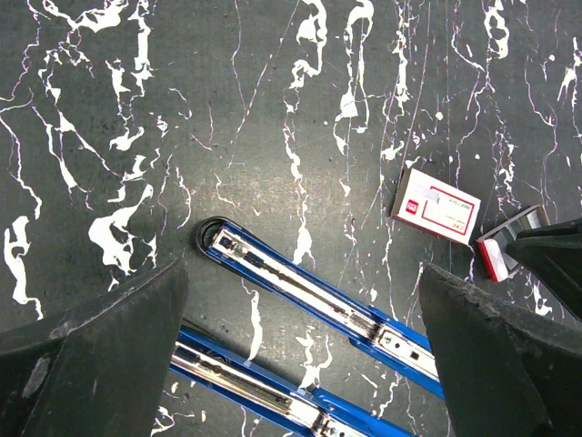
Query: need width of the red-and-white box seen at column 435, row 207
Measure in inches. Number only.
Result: 1.5
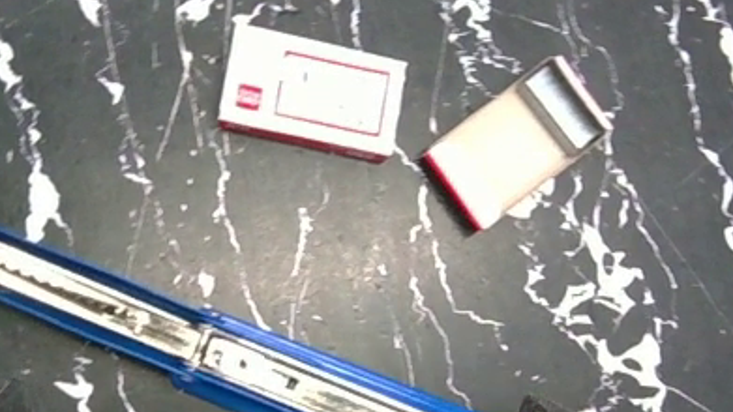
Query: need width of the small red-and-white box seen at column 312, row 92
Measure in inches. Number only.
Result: 1.6
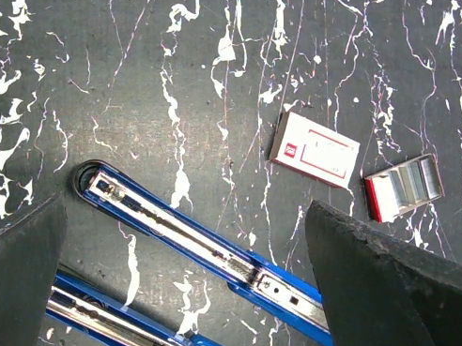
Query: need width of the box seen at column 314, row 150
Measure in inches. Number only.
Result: 1.6
